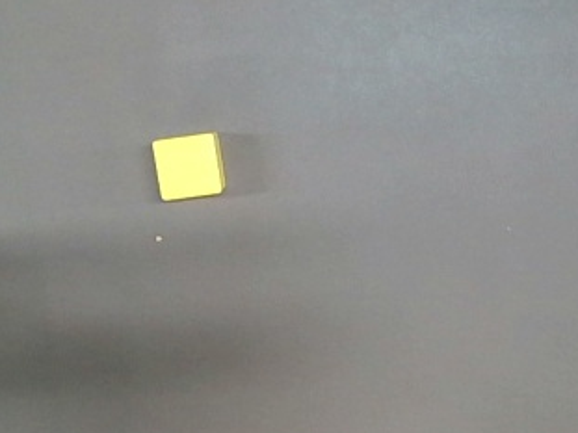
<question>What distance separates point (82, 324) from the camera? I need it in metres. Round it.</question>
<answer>That's 0.66m.</answer>
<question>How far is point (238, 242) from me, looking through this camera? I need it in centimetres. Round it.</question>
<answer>About 65cm from the camera.</answer>
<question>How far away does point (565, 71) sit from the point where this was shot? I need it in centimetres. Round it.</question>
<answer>Its depth is about 62cm.</answer>
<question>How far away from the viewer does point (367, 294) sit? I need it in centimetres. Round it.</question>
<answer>65cm.</answer>
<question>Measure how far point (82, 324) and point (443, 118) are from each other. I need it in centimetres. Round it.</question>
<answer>Looks like 37cm.</answer>
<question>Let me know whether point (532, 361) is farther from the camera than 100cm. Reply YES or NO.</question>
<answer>NO</answer>
